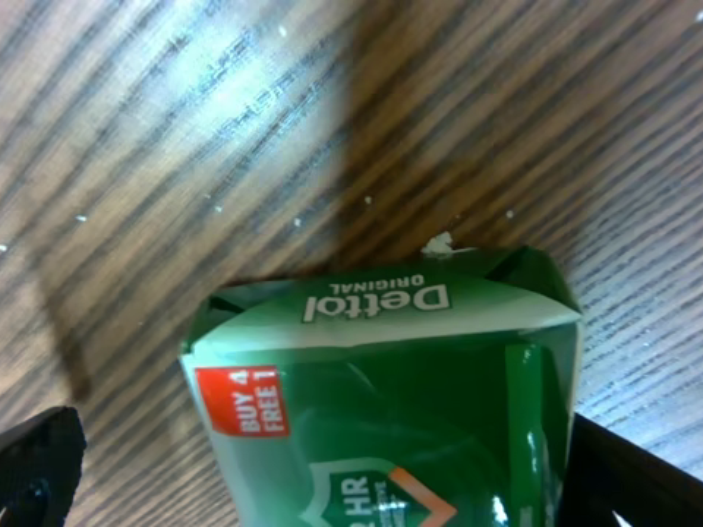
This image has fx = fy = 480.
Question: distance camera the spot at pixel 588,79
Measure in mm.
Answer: 72

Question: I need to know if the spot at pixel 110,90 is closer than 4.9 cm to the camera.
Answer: no

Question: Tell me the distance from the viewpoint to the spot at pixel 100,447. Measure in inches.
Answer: 4.1

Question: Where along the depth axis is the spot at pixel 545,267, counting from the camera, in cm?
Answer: 7.6

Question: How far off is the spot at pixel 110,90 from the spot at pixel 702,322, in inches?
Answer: 4.3

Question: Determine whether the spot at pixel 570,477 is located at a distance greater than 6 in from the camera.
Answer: no

